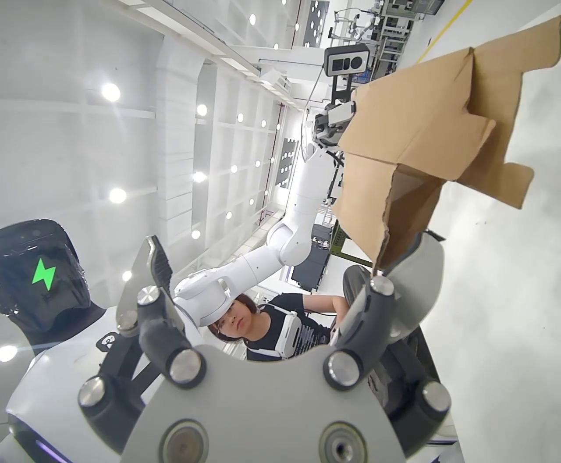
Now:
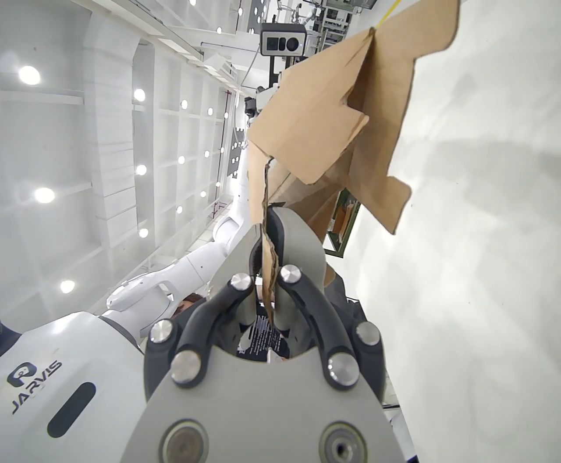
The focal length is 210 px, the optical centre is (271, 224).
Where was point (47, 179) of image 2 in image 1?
[121, 182]
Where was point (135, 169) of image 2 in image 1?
[194, 176]
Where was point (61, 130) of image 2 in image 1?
[136, 140]
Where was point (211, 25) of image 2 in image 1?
[268, 42]
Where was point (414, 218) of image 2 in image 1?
[486, 235]
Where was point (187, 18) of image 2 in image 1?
[247, 37]
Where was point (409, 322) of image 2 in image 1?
[474, 346]
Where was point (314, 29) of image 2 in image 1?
[373, 38]
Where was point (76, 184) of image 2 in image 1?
[145, 187]
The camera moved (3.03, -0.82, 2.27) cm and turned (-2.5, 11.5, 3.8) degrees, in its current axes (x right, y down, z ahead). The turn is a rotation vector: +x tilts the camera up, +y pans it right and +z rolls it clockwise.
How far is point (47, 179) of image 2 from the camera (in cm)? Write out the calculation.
Match in image 1: (121, 182)
Lens distortion: too large to triangulate
Depth by eye ≈ 286.3 cm
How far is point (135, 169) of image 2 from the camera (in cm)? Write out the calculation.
Match in image 1: (194, 176)
Lens distortion: small
With the camera's turn undone = (194, 176) rotated by (2.5, -11.5, -3.8) degrees = (137, 168)
Disparity in x = 137 - 135 = 2 px, too small to triangulate
Depth by eye ≈ 400.7 cm
